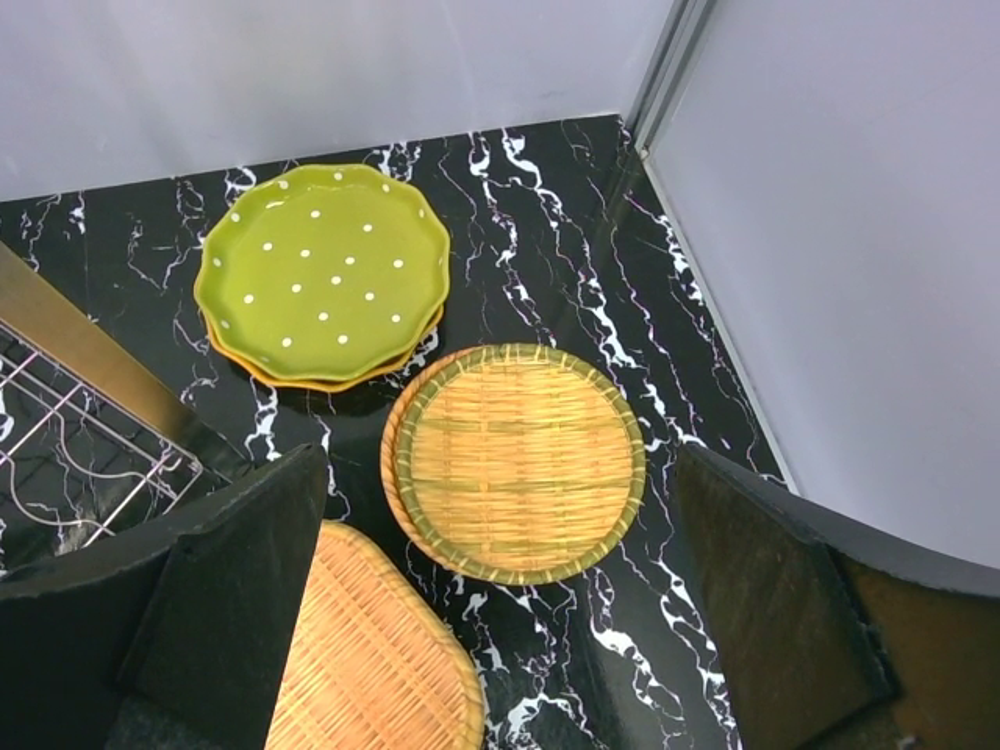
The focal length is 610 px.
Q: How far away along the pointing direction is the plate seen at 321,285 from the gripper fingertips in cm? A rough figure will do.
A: 29 centimeters
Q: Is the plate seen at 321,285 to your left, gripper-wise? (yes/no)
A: yes
